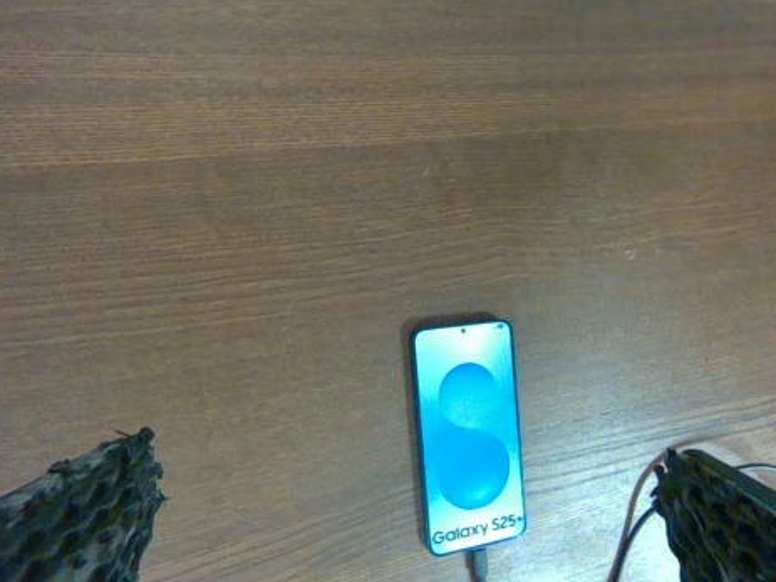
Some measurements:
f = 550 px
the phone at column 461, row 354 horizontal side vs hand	right
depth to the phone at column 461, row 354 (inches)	14.9
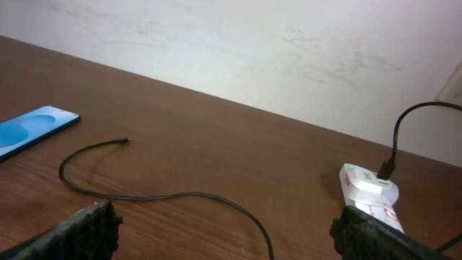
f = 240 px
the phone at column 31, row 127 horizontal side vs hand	left
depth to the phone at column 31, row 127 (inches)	14.4
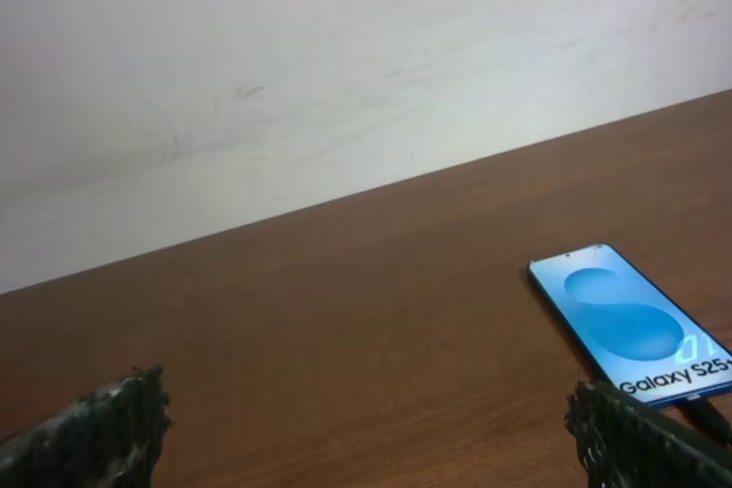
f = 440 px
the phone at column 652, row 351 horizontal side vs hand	right
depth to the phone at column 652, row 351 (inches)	11.1
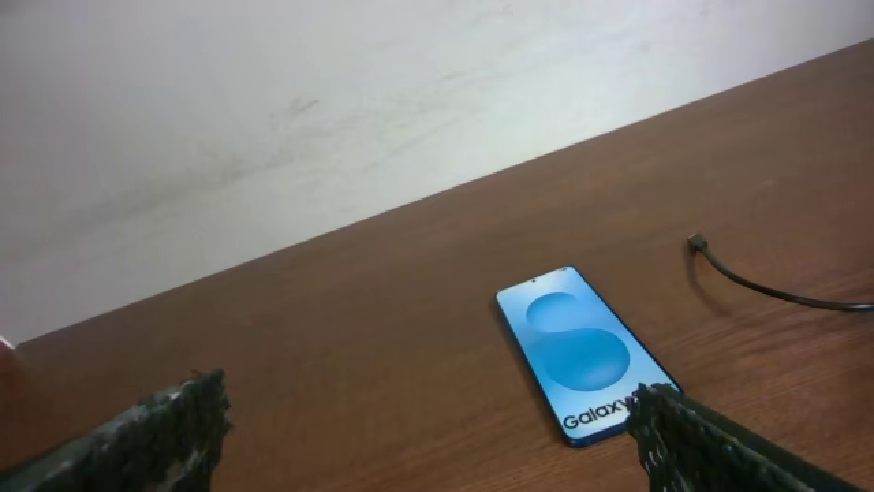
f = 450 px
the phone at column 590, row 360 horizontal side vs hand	right
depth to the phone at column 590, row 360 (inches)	11.8
